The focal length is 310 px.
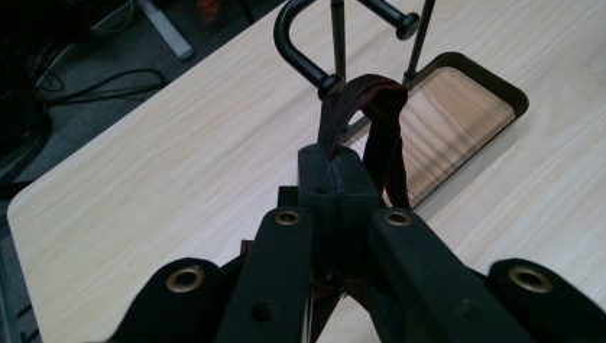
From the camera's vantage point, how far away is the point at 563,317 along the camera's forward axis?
0.169 feet

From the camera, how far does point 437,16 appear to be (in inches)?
15.04

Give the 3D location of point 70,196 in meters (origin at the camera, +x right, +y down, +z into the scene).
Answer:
(-0.273, 0.029, 0.364)

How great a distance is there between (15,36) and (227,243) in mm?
1585

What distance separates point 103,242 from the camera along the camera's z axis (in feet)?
1.088

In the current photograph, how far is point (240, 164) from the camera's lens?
34.3 centimetres

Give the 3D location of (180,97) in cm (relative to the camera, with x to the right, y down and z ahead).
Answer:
(-15.7, -9.4, 39.9)

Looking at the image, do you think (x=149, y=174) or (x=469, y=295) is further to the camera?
(x=149, y=174)

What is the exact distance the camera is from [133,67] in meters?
1.317

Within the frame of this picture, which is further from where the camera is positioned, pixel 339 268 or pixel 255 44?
pixel 255 44

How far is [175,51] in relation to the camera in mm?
1256

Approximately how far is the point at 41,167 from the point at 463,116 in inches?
56.86

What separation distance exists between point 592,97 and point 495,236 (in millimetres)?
181

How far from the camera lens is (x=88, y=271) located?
320 mm

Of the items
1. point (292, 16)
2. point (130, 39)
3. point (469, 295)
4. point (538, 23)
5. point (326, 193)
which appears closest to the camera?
point (469, 295)

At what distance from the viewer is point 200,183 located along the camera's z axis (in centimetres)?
34.2

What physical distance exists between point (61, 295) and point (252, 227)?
0.207 meters
